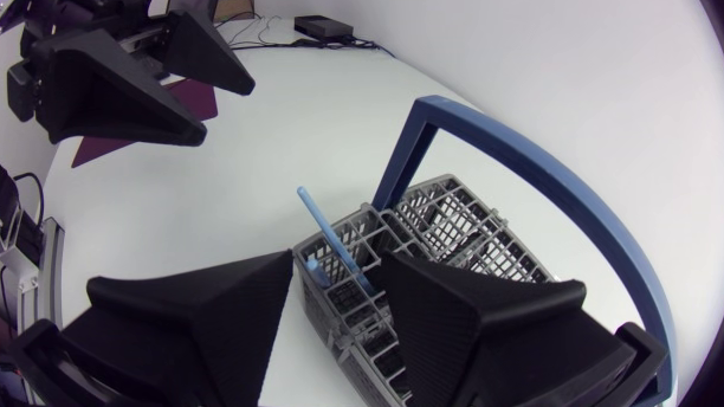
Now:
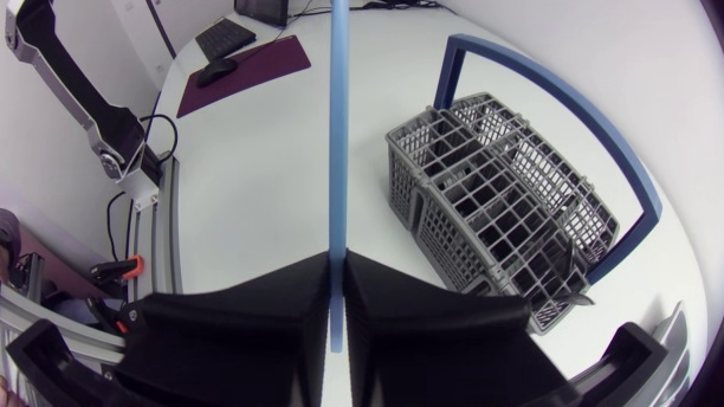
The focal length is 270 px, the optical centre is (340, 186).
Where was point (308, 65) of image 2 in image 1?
[215, 114]
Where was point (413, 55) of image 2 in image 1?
[342, 104]
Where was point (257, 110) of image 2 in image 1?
[149, 170]
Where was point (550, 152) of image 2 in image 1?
[533, 266]
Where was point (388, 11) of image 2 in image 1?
[319, 50]
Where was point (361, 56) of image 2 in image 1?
[280, 104]
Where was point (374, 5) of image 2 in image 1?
[304, 42]
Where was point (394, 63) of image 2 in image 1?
[318, 115]
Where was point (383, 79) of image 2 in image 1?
[303, 137]
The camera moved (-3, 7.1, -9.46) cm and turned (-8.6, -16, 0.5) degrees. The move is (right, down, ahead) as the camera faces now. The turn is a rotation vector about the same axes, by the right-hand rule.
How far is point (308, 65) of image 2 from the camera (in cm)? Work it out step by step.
In image 1: (215, 114)
Lens distortion: too large to triangulate
Estimated depth ≈ 57.9 cm
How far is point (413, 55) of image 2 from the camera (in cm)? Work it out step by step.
In image 1: (342, 104)
Lens distortion: too large to triangulate
Estimated depth ≈ 55.6 cm
